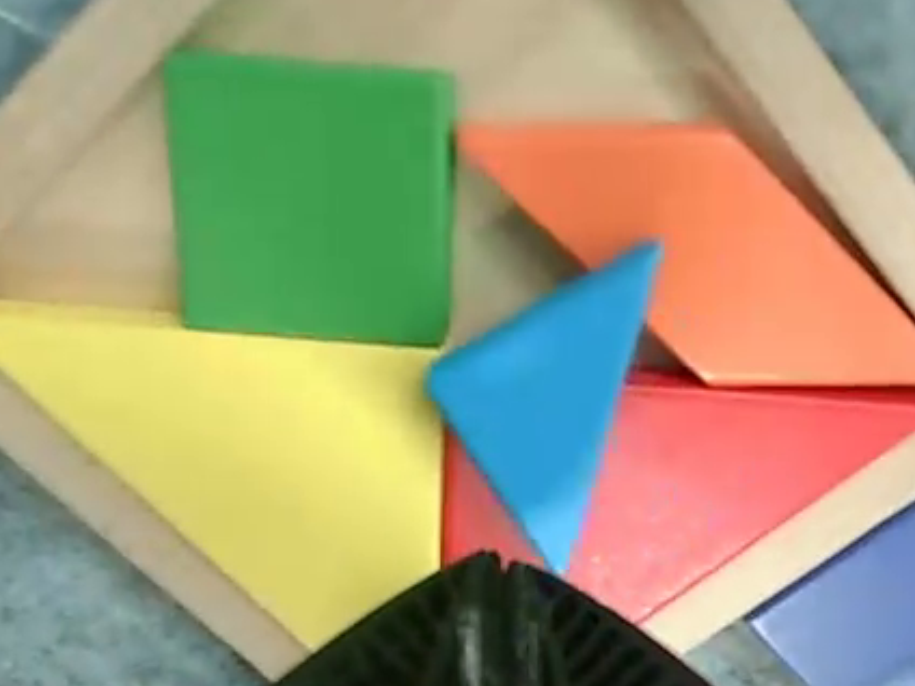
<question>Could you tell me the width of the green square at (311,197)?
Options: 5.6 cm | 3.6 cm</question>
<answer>3.6 cm</answer>
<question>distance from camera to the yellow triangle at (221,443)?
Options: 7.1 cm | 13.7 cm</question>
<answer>13.7 cm</answer>
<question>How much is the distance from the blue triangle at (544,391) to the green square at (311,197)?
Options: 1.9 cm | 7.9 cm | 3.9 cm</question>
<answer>3.9 cm</answer>
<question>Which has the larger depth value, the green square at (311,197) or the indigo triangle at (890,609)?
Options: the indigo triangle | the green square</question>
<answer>the indigo triangle</answer>
